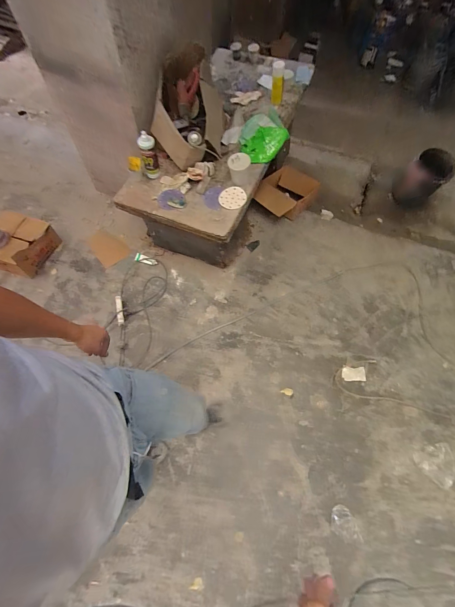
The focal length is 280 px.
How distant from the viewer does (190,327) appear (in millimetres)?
1596

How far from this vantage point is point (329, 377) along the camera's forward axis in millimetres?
1492

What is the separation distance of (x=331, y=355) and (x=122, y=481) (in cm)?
133.9

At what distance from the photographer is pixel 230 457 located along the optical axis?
1296mm

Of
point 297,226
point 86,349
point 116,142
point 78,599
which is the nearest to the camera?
point 86,349

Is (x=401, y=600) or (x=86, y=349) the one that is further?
(x=401, y=600)

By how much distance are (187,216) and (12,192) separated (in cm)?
141.0

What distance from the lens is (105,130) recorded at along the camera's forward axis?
4.614ft

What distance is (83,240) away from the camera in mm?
1814

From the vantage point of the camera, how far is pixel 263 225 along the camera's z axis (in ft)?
6.378

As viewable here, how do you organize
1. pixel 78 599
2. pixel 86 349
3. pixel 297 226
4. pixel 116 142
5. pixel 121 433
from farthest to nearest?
pixel 297 226 → pixel 116 142 → pixel 78 599 → pixel 86 349 → pixel 121 433

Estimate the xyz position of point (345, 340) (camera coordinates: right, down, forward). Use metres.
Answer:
(0.676, 0.215, 1.590)

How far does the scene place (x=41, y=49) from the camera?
119.8 centimetres

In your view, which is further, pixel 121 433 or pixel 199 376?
pixel 199 376

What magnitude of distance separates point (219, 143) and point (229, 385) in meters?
1.335

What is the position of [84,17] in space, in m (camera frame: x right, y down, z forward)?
(-0.566, -1.129, 1.093)

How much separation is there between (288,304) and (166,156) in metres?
1.124

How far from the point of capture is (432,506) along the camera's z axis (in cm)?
123.1

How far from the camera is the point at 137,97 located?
1.355m

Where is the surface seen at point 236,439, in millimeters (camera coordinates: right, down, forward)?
(42, 655, 1331)

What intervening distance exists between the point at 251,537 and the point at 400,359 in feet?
3.829

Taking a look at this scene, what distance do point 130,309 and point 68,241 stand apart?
672 mm

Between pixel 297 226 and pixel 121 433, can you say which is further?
pixel 297 226
